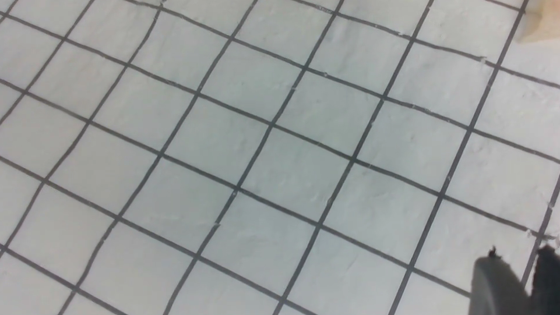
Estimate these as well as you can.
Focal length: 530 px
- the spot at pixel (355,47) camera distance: 304 millimeters.
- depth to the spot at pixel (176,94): 309 millimeters.
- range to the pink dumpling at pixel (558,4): 287 millimeters.
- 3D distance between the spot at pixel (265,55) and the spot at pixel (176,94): 56 millimeters.
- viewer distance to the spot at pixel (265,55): 311 millimeters.
